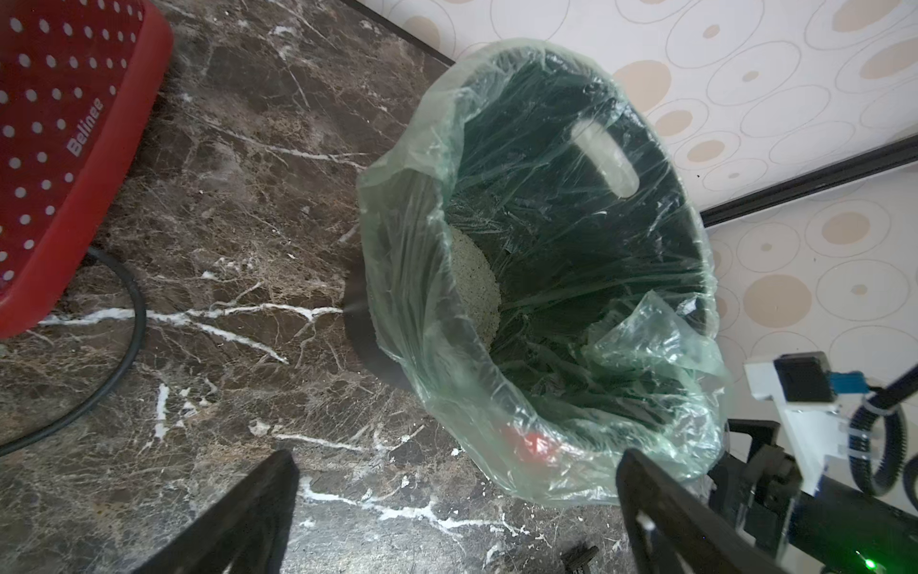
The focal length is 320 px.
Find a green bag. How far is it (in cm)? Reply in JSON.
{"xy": [527, 158], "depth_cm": 25.0}
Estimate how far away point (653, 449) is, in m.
0.15
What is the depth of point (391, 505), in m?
0.33
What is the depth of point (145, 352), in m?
0.26
